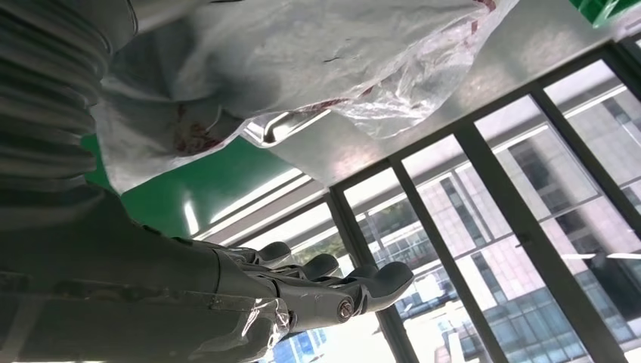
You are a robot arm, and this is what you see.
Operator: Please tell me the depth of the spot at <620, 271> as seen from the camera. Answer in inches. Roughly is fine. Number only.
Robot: 75
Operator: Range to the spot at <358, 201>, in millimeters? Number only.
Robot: 2577
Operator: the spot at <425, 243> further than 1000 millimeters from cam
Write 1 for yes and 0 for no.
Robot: 1
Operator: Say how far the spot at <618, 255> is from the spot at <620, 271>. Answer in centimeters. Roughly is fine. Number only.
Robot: 9
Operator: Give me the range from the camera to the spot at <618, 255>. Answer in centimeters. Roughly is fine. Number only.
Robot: 193
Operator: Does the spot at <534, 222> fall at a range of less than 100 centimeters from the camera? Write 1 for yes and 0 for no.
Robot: 0
